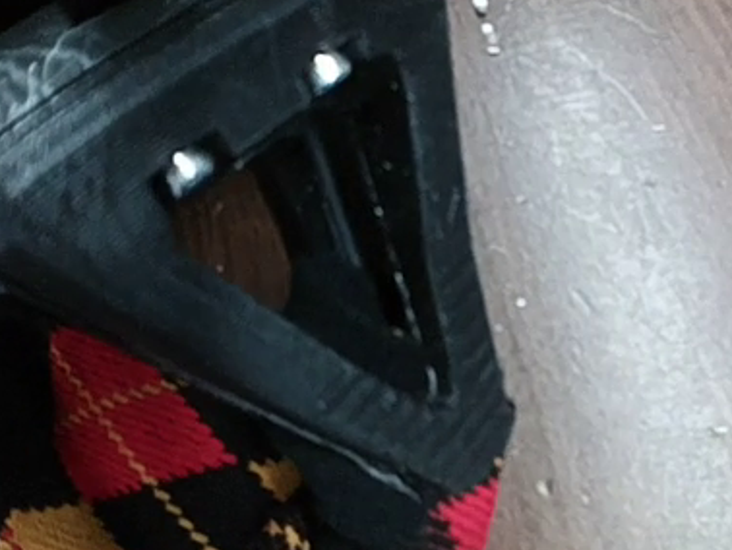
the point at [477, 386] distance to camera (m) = 0.10
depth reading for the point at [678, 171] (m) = 0.13
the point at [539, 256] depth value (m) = 0.12
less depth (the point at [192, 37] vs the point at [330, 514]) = point at [192, 37]
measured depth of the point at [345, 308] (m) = 0.10
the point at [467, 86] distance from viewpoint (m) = 0.13
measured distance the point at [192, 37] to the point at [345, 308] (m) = 0.05
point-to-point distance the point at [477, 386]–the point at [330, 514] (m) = 0.03
